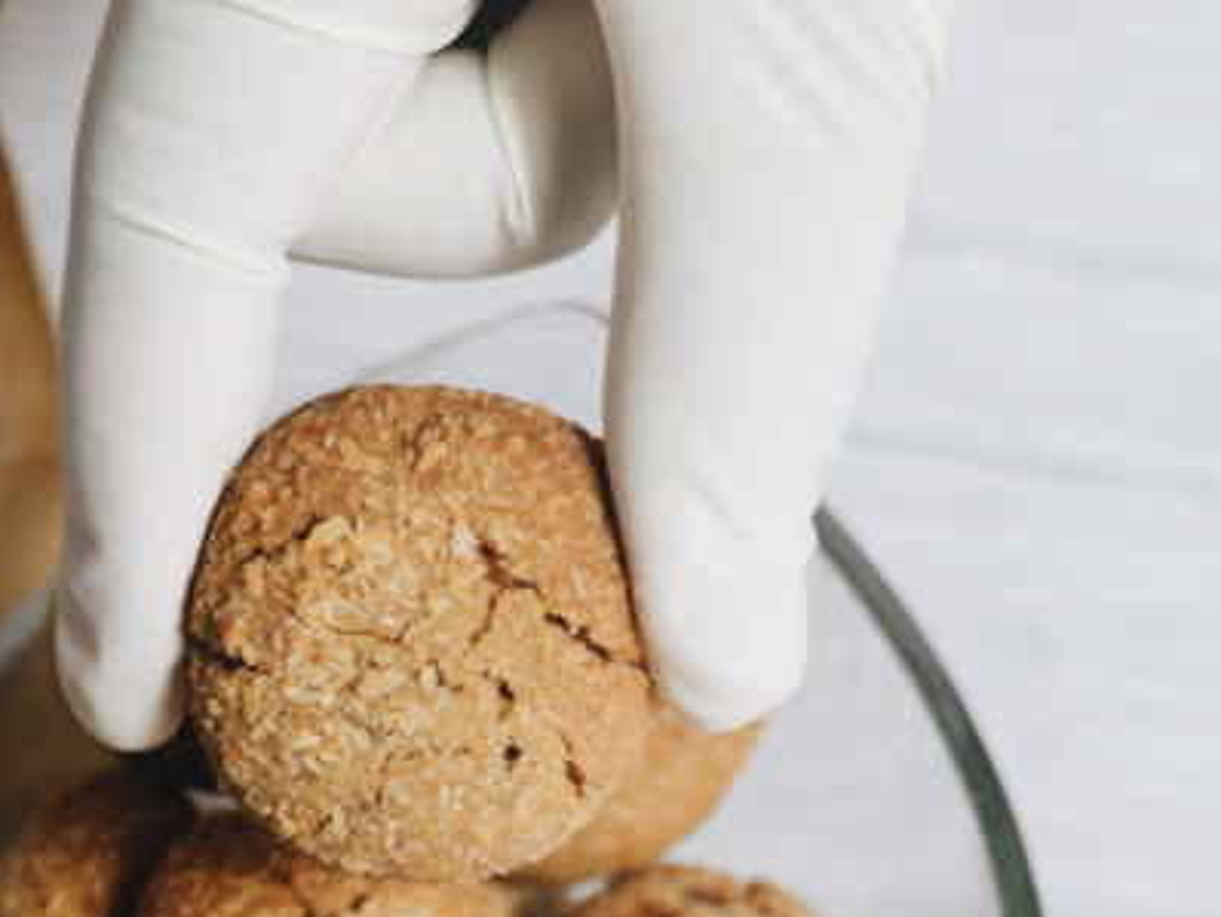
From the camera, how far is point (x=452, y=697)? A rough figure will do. 24 cm.
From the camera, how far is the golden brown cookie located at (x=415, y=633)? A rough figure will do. 24 cm.
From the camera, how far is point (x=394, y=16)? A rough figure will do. 24 cm.
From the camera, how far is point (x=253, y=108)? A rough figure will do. 24 cm.
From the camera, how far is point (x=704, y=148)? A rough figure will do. 25 cm.
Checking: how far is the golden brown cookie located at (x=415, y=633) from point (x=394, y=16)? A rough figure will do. 5 cm.
